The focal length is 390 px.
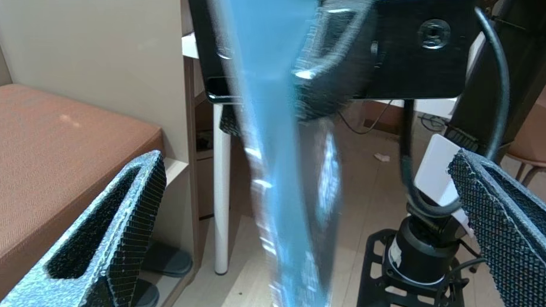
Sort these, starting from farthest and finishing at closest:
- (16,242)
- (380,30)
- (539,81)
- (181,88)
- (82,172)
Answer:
(181,88) → (82,172) → (16,242) → (539,81) → (380,30)

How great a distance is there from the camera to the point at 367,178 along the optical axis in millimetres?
1665

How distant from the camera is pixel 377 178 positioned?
1.677 m

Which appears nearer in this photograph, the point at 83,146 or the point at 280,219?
the point at 280,219

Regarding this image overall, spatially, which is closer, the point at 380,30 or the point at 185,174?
the point at 380,30

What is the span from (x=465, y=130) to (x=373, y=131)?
1.669 m

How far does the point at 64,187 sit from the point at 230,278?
640 mm

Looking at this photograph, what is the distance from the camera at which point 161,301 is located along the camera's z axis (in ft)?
3.305

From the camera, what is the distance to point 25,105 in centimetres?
87.8

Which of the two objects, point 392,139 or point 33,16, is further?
point 392,139

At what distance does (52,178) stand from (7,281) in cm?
19.0

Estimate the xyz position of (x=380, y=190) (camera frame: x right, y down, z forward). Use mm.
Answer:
(451, 163, 1603)

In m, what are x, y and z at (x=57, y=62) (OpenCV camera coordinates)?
(-0.493, -0.205, 0.887)

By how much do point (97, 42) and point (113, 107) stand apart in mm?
152

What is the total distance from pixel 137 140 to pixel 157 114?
0.268ft

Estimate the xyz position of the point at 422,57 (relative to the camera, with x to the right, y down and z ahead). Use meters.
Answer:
(0.057, -0.036, 0.149)

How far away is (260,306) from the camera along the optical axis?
110.2 cm

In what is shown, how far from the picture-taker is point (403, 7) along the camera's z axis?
141mm

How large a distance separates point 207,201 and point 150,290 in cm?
38.5

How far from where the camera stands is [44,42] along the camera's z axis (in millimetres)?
870

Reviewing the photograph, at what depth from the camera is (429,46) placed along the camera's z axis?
0.478 feet

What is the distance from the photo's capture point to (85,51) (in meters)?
0.844

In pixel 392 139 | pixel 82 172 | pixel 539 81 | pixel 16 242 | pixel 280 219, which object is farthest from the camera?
pixel 392 139
